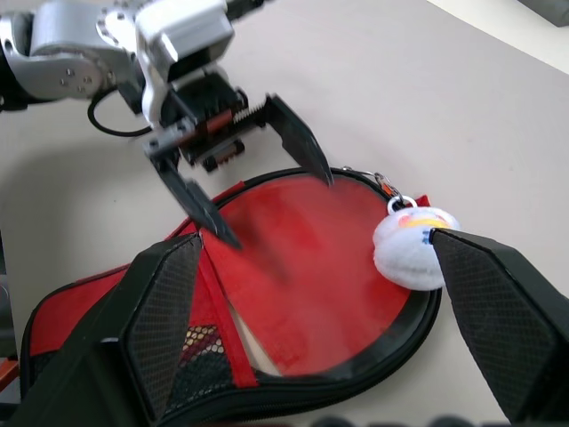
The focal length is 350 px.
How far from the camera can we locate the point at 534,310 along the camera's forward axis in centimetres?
6.3

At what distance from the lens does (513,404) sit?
2.68 inches

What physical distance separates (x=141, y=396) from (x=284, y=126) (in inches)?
8.04

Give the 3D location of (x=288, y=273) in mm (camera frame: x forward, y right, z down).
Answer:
(246, 5, 41)

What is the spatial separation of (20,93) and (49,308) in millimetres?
160

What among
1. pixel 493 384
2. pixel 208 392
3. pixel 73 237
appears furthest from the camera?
pixel 73 237

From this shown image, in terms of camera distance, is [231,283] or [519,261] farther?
[231,283]

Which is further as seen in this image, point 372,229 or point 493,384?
point 372,229

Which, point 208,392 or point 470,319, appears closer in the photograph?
point 470,319

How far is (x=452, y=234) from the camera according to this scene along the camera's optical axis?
0.310 feet

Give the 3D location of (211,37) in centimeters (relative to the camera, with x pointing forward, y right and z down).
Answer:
(17.0, -3.4, -8.6)

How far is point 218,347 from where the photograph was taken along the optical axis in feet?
0.697

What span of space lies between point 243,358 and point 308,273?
7.1 centimetres

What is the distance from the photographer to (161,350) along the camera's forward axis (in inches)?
2.81

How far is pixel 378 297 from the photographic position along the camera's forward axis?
0.235m

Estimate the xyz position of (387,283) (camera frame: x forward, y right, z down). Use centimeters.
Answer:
(24.0, 7.3, 4.7)

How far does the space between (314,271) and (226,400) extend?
99mm

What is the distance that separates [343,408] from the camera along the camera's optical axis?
0.680 ft

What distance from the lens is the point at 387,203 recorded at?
27.5 cm

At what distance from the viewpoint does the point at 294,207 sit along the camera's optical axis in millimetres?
276

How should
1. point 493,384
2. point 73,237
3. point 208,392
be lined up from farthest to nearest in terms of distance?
point 73,237 → point 208,392 → point 493,384
